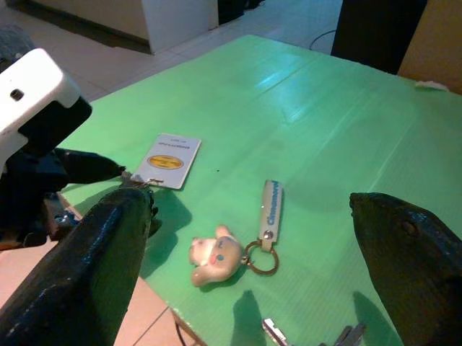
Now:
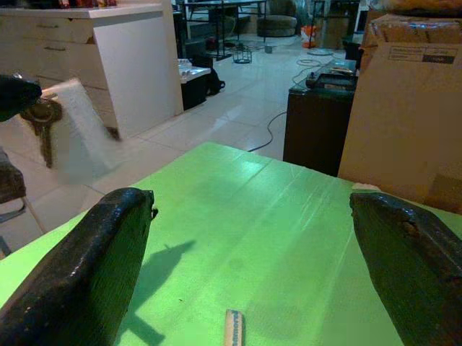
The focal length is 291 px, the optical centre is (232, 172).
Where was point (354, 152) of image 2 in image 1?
[425, 43]
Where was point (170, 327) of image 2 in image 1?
[205, 192]
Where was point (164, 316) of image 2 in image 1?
[199, 181]
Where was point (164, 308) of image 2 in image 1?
[199, 175]
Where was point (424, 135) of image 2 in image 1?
out of view
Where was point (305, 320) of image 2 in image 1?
hidden
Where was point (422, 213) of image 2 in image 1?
on the gripper
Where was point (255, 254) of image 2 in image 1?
[297, 138]
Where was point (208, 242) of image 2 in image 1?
[247, 124]
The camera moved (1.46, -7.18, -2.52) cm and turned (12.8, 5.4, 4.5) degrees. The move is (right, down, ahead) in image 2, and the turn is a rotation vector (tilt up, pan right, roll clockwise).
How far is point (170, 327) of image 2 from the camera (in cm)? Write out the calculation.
Match in image 1: (205, 192)
Lens distortion: small
Corrected for the turn = (205, 192) rotated by (-12.8, -5.4, -4.5) degrees = (180, 264)
Parallax in y = 264 - 327 = -63 px
Pixels from centre = 264 - 172 = 92 px
Depth = (focal length * move down - pixels from centre * move ahead) / parallax = (291 * (-7.18) - 92 * (-2.52)) / (-63) = (-2089.38 - (-231.84)) / (-63) = -1857.54 / (-63) = 29.5 cm
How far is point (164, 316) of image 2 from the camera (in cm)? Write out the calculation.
Match in image 1: (199, 181)
Lens distortion: small
Corrected for the turn = (199, 181) rotated by (-12.8, -5.4, -4.5) degrees = (173, 252)
Parallax in y = 252 - 316 = -64 px
Pixels from centre = 252 - 172 = 80 px
Depth = (focal length * move down - pixels from centre * move ahead) / parallax = (291 * (-7.18) - 80 * (-2.52)) / (-64) = (-2089.38 - (-201.6)) / (-64) = -1887.78 / (-64) = 29.5 cm
